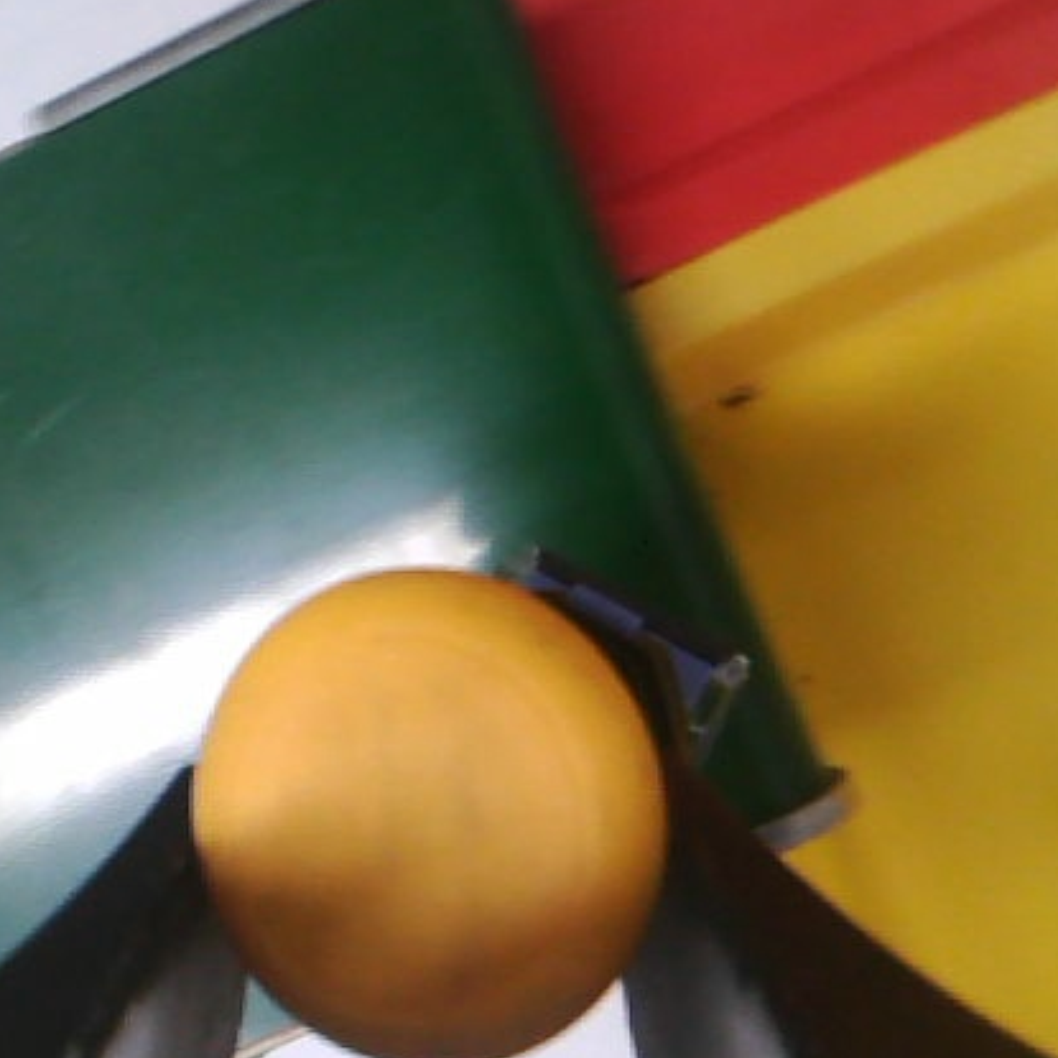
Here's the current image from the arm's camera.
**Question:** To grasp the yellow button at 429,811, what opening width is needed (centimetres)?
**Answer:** It's about 3.6 cm across.

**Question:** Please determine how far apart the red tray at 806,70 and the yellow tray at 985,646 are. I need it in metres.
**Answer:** roughly 0.122 m

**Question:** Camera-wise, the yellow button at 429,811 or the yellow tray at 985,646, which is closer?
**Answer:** I'd say the yellow button.

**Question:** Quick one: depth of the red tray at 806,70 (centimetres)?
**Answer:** Depth: 25.7 cm.

